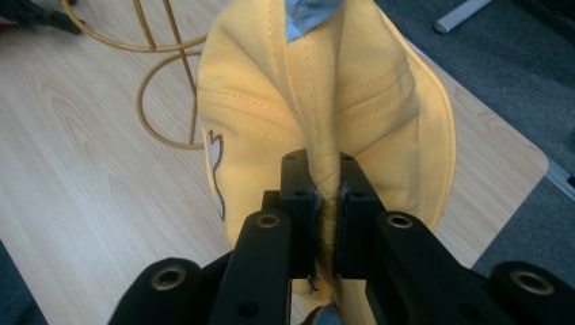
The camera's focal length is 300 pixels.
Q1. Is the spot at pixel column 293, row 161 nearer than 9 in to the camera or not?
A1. yes

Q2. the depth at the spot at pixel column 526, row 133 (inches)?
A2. 46.0 in

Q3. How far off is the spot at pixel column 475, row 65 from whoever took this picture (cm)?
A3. 127.3 cm

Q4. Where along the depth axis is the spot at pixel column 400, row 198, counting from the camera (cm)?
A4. 14.6 cm

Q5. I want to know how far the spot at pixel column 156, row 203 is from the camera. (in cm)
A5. 35.4 cm

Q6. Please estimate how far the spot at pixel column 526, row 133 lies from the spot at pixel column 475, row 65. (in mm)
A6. 352 mm

